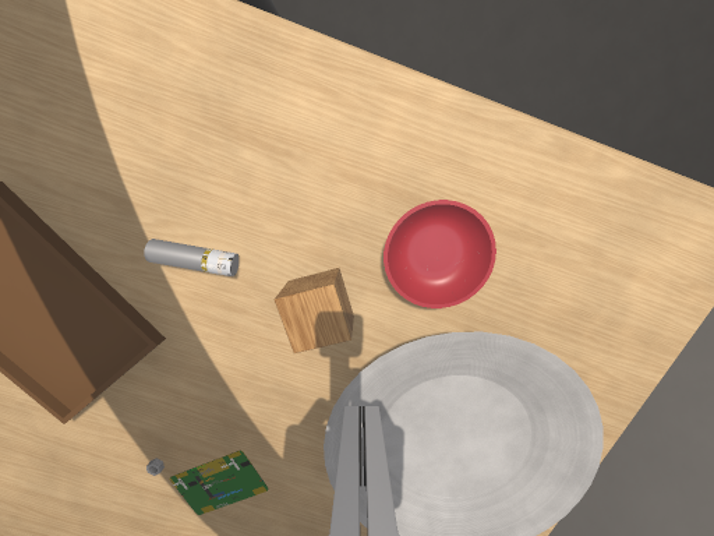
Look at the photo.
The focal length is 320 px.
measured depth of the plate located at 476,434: 291 millimeters
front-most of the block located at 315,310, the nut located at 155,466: the block
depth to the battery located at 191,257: 241 millimeters
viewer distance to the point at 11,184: 249 millimeters
